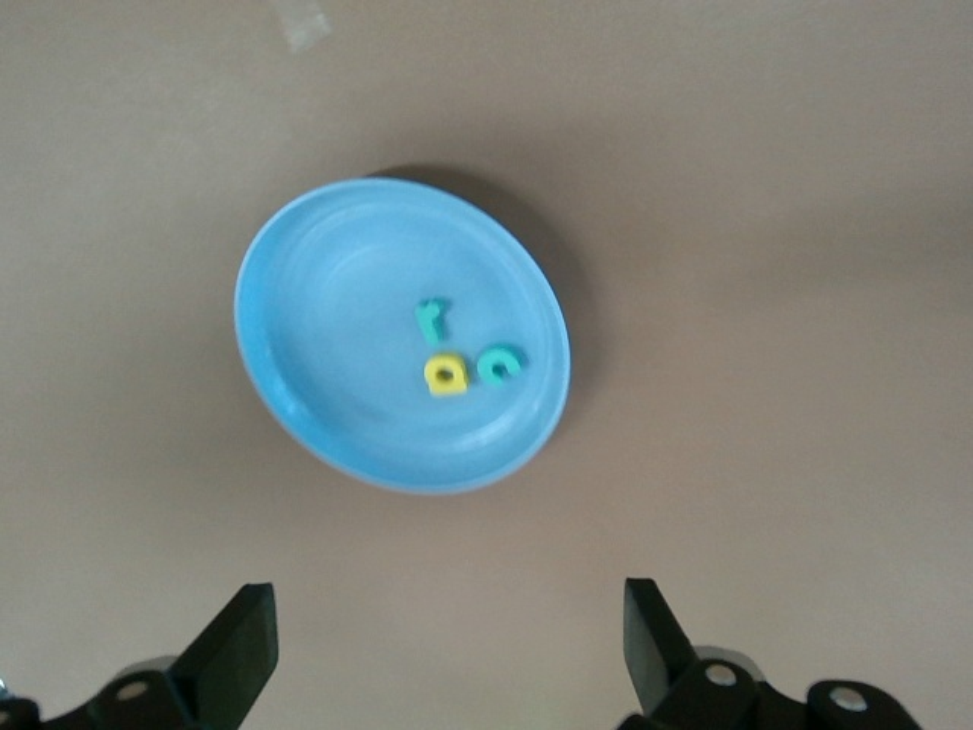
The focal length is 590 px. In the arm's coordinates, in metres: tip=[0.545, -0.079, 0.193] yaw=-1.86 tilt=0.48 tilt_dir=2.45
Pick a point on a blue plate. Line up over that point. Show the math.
Blue plate: at (339, 269)
Going straight down, the gripper lands at: (537, 314)
Gap right in the picture ≈ -0.114 m
Gap up in the picture ≈ 0.019 m
Picture right, in the arm's axes = (cos(yaw), sin(yaw)) = (cos(-1.86), sin(-1.86)) = (-0.285, -0.958)
Picture up, in the arm's axes = (-sin(yaw), cos(yaw)) = (0.958, -0.285)
Move = gap right · picture right + gap up · picture up = -0.114 · (-0.285, -0.958) + 0.019 · (0.958, -0.285) = (0.051, 0.104) m
New position = tip + move = (0.545, -0.079) + (0.051, 0.104) = (0.596, 0.025) m
Distance to move = √(0.051² + 0.104²) = 0.116 m
Already lined up (within 0.02 m)? 0.116 ≥ 0.02, so no
